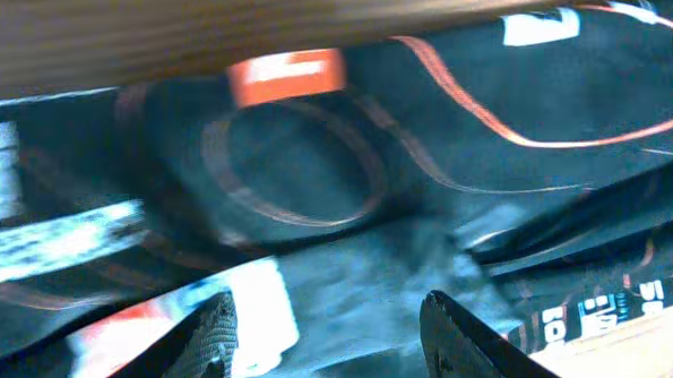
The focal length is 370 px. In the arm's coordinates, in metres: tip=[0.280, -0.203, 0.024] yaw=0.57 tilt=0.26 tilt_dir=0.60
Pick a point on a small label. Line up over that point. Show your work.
Small label: pixel (532, 28)
Where the gripper would land: (301, 238)
Gap right in the image ≈ 0.067 m
Gap up in the image ≈ 0.066 m
Image right, in the arm's axes = (cos(yaw), sin(yaw)) = (cos(0.57), sin(0.57)) = (0.842, 0.540)
Image up, in the arm's axes = (-sin(yaw), cos(yaw)) = (-0.540, 0.842)
Move = gap right · image right + gap up · image up = 0.067 · (0.842, 0.540) + 0.066 · (-0.540, 0.842) = (0.021, 0.092) m
New position = tip + move = (0.280, -0.203) + (0.021, 0.092) = (0.301, -0.111) m
Length of the move = √(0.021² + 0.092²) = 0.094 m
Lined up before the move (within 0.02 m)? 0.094 ≥ 0.02, so no
